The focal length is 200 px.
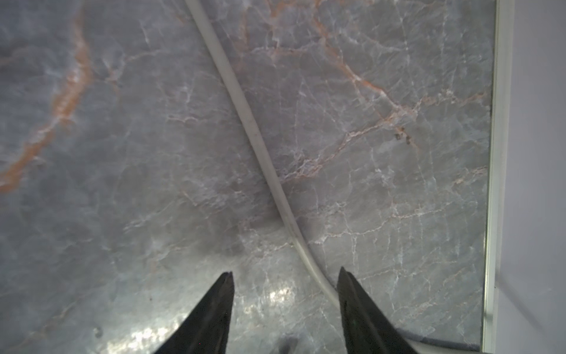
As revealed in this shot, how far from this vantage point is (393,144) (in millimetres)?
119

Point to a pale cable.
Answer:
[254, 131]

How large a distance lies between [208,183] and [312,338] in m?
0.112

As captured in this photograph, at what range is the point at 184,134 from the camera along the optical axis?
94 millimetres

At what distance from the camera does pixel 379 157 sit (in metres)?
0.118

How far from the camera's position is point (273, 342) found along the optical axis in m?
0.121

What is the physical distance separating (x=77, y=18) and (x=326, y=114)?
113mm

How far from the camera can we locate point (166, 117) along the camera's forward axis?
9.2 centimetres

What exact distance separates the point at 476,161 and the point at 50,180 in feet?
0.774

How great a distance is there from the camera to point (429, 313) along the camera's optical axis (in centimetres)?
14.5

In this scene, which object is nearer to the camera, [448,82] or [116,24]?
[116,24]

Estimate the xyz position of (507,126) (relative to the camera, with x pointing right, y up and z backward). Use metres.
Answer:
(0.152, 0.028, -0.136)

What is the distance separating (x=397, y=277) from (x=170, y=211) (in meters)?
0.145

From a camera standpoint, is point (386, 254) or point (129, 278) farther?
point (386, 254)

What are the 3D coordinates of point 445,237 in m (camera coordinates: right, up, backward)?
(0.110, -0.044, -0.138)

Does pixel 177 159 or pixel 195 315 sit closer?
pixel 195 315

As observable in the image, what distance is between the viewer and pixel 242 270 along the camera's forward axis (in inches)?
4.33

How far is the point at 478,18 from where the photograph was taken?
4.66 inches
